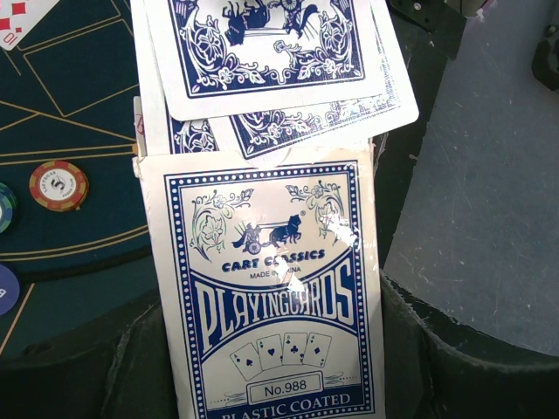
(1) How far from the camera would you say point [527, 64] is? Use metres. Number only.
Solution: 0.493
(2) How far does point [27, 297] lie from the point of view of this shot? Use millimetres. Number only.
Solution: 318
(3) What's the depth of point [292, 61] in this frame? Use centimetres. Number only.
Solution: 10.4
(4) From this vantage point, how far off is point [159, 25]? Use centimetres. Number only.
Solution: 9.6
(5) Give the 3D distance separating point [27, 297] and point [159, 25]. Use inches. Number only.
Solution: 12.1
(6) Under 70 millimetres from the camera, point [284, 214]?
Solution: nope
